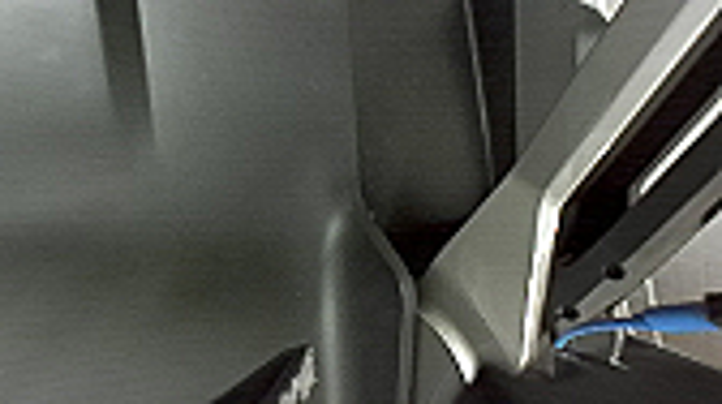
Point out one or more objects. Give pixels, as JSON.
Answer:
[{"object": "blue cable", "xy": [646, 324]}]

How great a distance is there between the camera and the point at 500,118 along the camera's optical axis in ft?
1.21

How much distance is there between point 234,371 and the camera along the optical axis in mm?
216

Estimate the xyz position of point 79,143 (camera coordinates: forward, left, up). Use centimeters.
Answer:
(16.5, 11.9, 3.0)

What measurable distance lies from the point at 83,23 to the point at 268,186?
0.11 metres

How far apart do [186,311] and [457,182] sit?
25.5cm

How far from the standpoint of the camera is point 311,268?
0.24m

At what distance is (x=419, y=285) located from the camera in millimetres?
247

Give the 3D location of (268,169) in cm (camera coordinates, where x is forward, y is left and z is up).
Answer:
(21.9, 4.9, 2.5)

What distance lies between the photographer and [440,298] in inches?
9.24

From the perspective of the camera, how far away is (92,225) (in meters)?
0.17

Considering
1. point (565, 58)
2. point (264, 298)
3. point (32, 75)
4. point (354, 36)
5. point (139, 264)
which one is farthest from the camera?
point (565, 58)

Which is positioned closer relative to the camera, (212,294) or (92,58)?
(92,58)

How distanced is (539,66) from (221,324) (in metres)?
0.36

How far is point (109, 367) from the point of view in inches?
7.06

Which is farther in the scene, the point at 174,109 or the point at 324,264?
the point at 324,264

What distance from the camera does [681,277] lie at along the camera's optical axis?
1.20 m

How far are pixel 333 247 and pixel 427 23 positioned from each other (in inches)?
8.93
